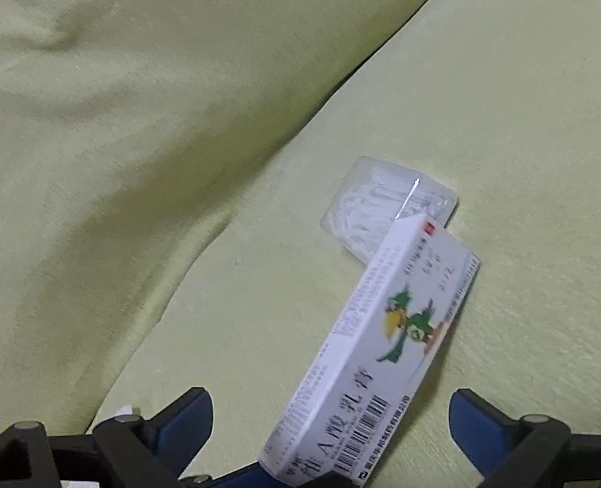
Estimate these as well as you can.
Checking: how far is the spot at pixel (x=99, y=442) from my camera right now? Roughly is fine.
8 cm
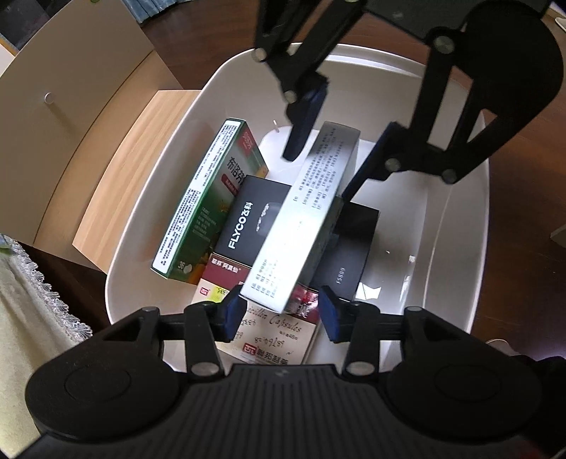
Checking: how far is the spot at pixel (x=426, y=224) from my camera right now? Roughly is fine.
22 cm
